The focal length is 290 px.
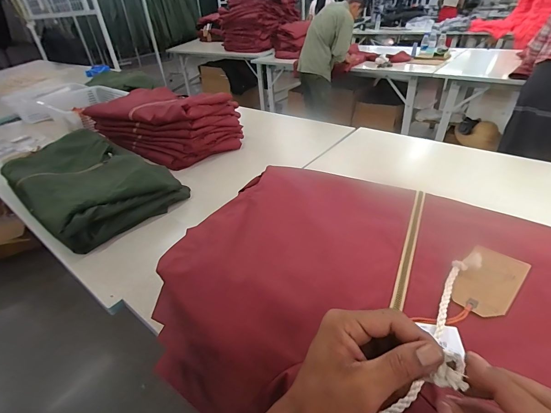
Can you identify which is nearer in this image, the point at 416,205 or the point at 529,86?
the point at 416,205

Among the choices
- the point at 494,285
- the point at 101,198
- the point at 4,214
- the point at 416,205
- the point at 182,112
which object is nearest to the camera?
the point at 494,285

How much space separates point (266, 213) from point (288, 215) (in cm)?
3.4

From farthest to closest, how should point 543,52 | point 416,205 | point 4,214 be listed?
point 4,214 > point 543,52 > point 416,205

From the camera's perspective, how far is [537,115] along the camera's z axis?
174.6 centimetres

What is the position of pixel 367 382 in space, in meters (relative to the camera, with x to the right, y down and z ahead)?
(0.064, 0.123, 0.205)

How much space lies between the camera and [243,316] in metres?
0.341

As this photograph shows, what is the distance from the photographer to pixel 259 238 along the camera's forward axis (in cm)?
40.6

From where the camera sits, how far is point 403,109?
2.445 metres

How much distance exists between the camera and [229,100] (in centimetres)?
119.5

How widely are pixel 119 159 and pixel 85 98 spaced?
101.4 cm

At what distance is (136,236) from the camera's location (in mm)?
808

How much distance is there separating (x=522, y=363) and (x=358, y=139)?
1.094 m

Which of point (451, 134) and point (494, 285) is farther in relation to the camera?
point (451, 134)

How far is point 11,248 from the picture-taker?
5.766 feet

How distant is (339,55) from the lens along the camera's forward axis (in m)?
2.271

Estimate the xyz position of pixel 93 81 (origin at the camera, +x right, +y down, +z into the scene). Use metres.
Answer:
(-1.245, -0.858, 1.996)

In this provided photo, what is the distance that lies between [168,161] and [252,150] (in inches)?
13.52

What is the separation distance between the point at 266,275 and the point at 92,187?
689 mm

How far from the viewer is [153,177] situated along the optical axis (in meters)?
0.863

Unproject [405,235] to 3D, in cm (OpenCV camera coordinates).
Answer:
(18.3, 4.0, 41.6)

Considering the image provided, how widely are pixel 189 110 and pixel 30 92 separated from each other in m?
1.185
